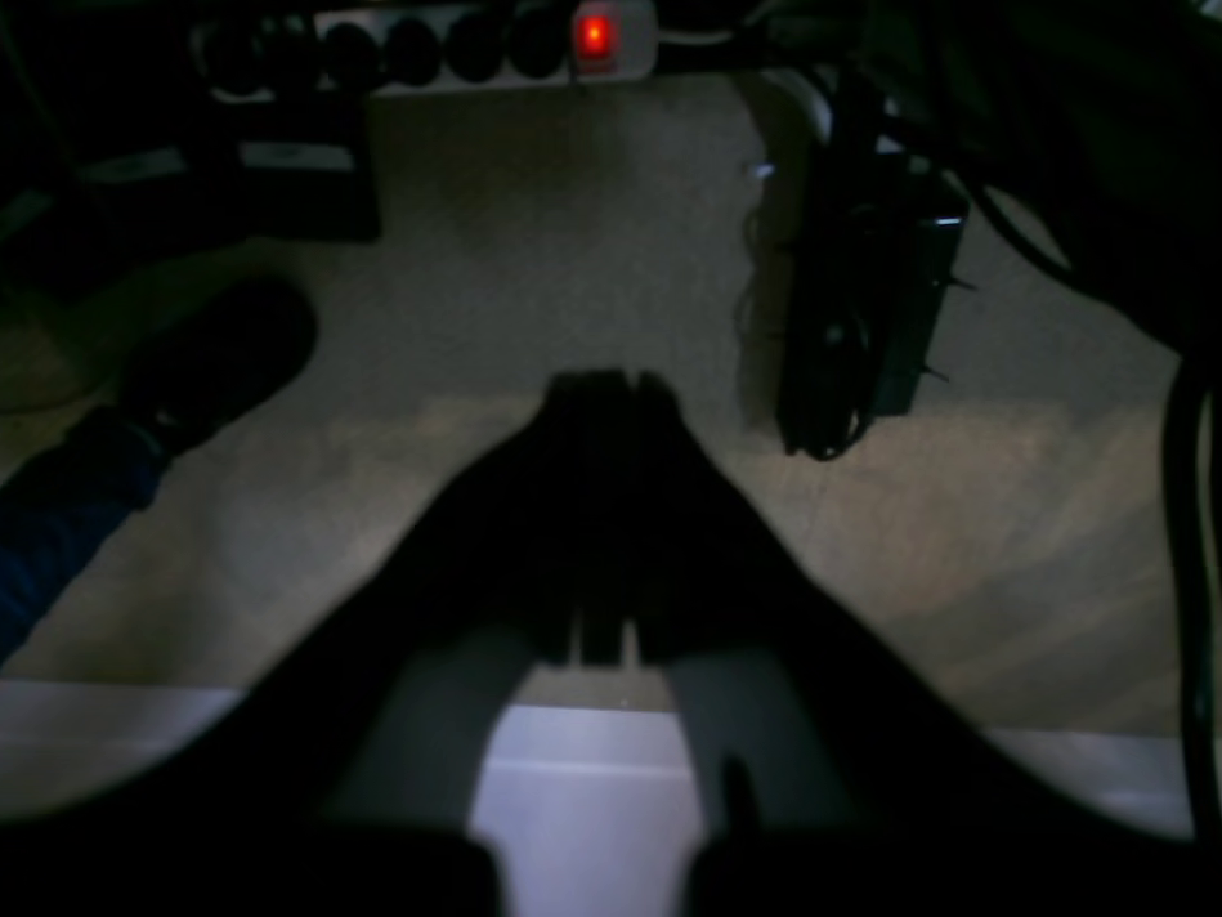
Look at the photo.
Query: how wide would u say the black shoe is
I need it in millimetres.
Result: Roughly 102 millimetres.
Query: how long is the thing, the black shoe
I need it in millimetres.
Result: Roughly 193 millimetres.
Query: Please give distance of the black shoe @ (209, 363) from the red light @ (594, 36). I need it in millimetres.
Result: Roughly 457 millimetres.
